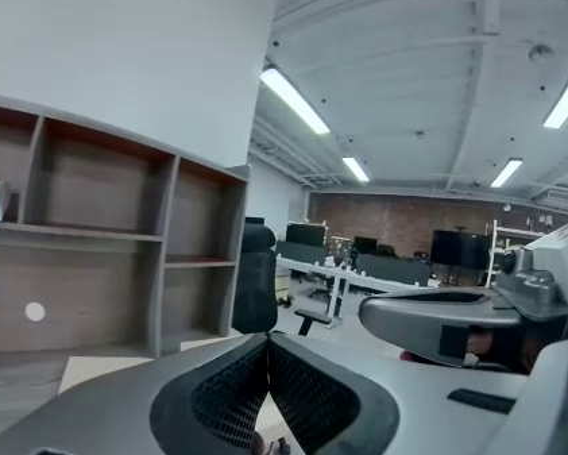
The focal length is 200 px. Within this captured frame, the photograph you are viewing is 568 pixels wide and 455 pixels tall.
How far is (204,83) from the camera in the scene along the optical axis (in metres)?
0.602

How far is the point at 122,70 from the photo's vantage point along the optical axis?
1.245ft

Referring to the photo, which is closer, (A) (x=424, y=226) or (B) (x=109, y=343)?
(B) (x=109, y=343)

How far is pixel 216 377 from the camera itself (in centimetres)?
6.0

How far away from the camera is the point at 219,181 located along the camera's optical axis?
67.6cm

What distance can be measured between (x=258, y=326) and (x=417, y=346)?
123.7 cm

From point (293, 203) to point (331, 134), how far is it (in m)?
1.969

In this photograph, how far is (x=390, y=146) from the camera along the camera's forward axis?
10.819 feet

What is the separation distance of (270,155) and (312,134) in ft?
4.116

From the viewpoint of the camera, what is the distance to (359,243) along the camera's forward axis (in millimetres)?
4266

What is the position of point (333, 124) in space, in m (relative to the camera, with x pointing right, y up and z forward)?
(0.804, 1.617, 3.018)

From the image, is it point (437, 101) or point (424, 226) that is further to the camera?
point (424, 226)

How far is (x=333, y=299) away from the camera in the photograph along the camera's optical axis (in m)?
2.509

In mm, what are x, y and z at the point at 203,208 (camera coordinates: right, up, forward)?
(-278, 67, 665)

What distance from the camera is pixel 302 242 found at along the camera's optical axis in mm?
2853

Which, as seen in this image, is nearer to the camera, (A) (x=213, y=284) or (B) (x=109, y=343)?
(B) (x=109, y=343)

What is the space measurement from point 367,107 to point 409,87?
62.7 cm

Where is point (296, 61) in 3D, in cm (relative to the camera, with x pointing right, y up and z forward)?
(16.0, 174.8, 182.0)

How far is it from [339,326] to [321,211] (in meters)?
3.198

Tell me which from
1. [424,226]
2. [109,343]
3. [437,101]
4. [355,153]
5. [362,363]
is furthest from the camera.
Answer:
[424,226]

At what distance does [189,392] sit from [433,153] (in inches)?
170.30

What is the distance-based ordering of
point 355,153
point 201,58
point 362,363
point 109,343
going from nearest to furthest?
point 362,363 → point 109,343 → point 201,58 → point 355,153

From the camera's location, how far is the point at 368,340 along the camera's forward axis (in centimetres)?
234.4
